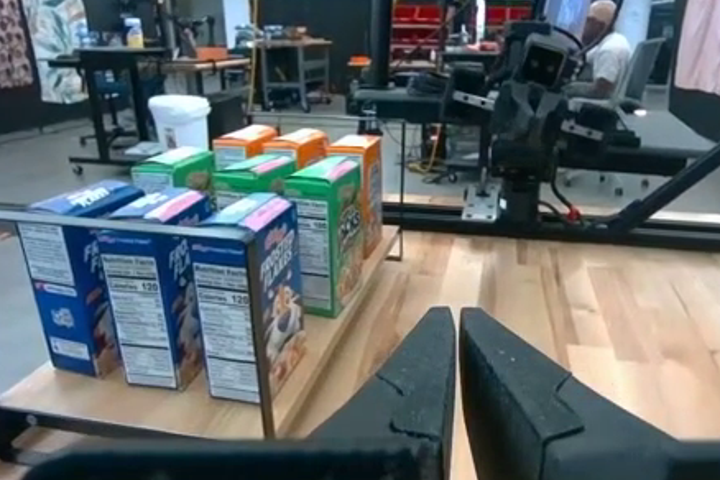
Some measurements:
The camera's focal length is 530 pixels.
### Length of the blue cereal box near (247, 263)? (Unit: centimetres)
~13.1 centimetres.

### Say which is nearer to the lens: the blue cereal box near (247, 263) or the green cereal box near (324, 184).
The blue cereal box.

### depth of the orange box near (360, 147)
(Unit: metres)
~0.546 metres.

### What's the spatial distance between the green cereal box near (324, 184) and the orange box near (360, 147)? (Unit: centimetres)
~13.6 centimetres.

